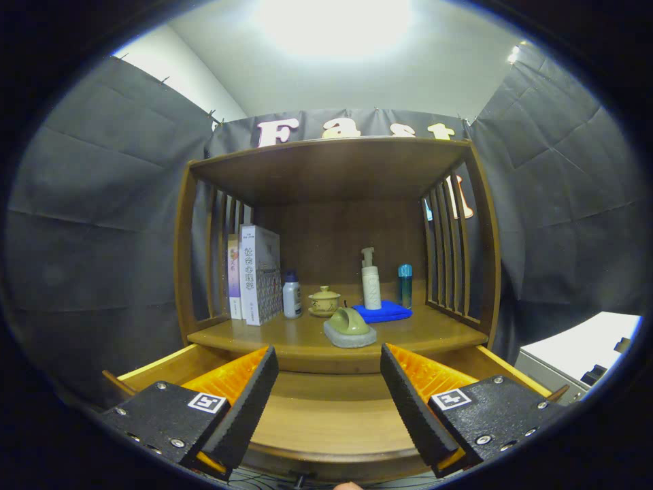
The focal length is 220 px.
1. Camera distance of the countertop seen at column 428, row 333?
0.34 m
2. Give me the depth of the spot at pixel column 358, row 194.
0.60 m
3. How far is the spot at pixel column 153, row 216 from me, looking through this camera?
0.77 m
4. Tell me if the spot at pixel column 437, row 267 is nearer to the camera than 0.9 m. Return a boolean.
true
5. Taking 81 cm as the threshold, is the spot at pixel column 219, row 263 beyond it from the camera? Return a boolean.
false
